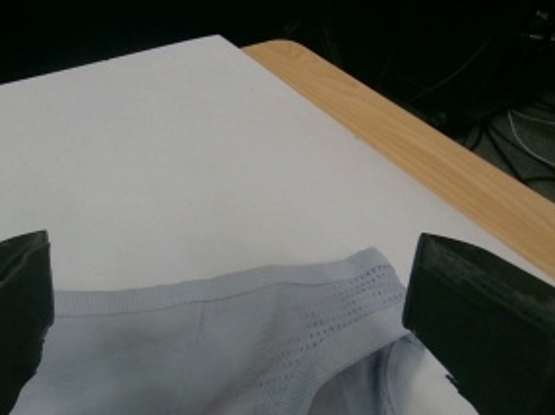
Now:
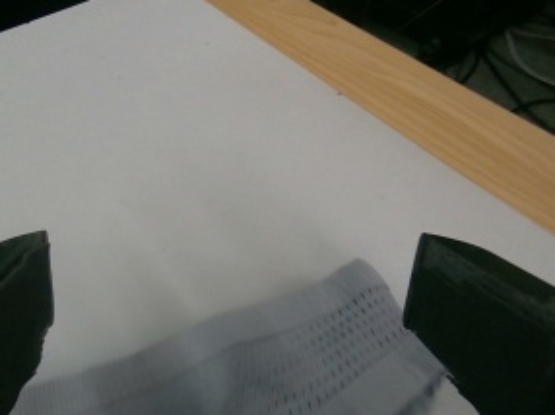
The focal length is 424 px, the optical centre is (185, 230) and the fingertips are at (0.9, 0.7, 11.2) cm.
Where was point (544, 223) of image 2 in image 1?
[516, 252]
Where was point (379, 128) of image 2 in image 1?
[387, 166]
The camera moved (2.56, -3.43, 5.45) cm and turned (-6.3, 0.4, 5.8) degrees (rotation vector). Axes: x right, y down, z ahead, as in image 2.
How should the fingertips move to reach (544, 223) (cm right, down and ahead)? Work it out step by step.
In image 1: (516, 252)
Lens distortion: small
With the camera's turn undone = (516, 252) rotated by (6.3, -0.4, -5.8) degrees = (511, 172)
Shift in y = 172 - 223 = -51 px
Pixels from centre = 172 - 230 = -58 px
Depth = (focal length * move down - pixels from centre * move ahead) / shift = (424 * (-3.43) - (-58) * 5.45) / (-51) = (-1454.32 - (-316.1)) / (-51) = -1138.22 / (-51) = 22.3 cm
Right of the camera ≈ 19.1 cm
Down from the camera ≈ -0.3 cm
From the fingertips = (right, down, depth) - fingertips = (19.1, -0.3, 22.3) - (0.9, 0.7, 11.2) = (18.2, -1.0, 11.1) cm
Would closing now pinch that exact spot? no
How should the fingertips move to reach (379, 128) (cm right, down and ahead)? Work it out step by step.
In image 1: (387, 166)
Lens distortion: small
With the camera's turn undone = (387, 166) rotated by (6.3, -0.4, -5.8) degrees = (378, 97)
Shift in y = 97 - 128 = -31 px
Pixels from centre = 97 - 230 = -133 px
Depth = (focal length * move down - pixels from centre * move ahead) / shift = (424 * (-3.43) - (-133) * 5.45) / (-31) = (-1454.32 - (-724.85)) / (-31) = -729.47 / (-31) = 23.5 cm
Right of the camera = (x - centre x) * depth / focal length = (379 - 185) * 23.5 / 424 = 10.8 cm
Down from the camera = (y - centre y) * depth / focal length = (128 - 230) * 23.5 / 424 = -5.7 cm
From the fingertips = (right, down, depth) - fingertips = (10.8, -5.7, 23.5) - (0.9, 0.7, 11.2) = (9.9, -6.4, 12.3) cm
Would closing now pinch that exact spot? no
